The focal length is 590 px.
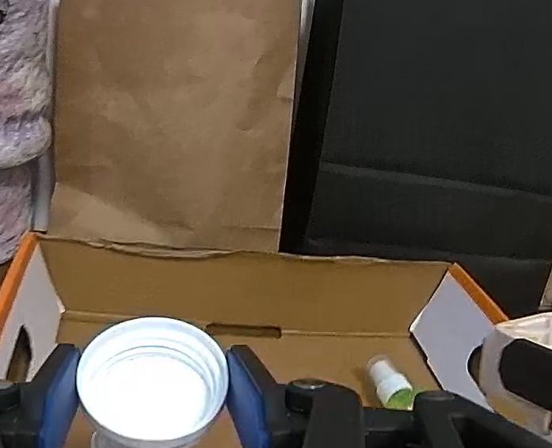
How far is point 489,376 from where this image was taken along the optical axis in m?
0.22

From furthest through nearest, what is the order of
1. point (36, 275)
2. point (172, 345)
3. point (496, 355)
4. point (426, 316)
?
point (426, 316) → point (36, 275) → point (496, 355) → point (172, 345)

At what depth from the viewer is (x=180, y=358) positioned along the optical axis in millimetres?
136

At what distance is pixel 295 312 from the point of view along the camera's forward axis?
462 millimetres

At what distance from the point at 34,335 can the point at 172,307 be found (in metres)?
0.12

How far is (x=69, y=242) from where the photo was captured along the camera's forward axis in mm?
402

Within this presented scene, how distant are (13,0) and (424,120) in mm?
336

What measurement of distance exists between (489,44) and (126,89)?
309mm

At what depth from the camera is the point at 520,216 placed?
0.51 metres

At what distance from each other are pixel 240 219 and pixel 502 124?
24.5cm

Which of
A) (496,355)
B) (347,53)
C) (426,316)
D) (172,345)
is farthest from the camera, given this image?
(426,316)

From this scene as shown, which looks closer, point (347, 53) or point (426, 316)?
point (347, 53)

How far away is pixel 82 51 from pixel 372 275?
304 mm

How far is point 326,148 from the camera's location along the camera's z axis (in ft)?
1.53

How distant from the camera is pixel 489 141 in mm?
483

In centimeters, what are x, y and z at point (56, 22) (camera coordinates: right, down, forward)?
(-18.7, -17.8, 47.1)

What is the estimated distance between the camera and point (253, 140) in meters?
0.50

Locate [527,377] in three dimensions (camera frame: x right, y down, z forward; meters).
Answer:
(0.092, 0.054, 0.195)

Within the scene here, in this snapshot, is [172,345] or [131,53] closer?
[172,345]

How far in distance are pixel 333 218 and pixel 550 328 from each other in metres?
0.29

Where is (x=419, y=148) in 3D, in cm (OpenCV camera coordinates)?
(12.0, -6.1, 47.8)

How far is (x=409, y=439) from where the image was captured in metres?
0.10
